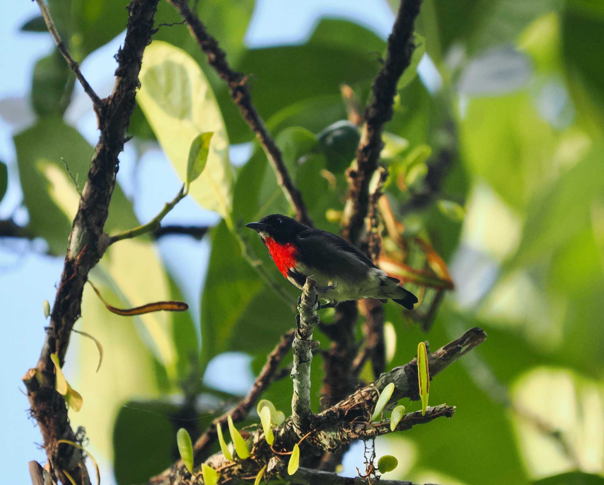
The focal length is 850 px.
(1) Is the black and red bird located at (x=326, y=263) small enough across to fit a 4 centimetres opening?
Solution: Yes
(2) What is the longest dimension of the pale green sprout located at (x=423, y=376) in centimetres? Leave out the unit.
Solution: 3.1
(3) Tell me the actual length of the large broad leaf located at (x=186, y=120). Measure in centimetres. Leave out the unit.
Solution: 10.6
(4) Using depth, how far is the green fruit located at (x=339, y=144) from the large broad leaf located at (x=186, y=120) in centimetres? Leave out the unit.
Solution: 9.4
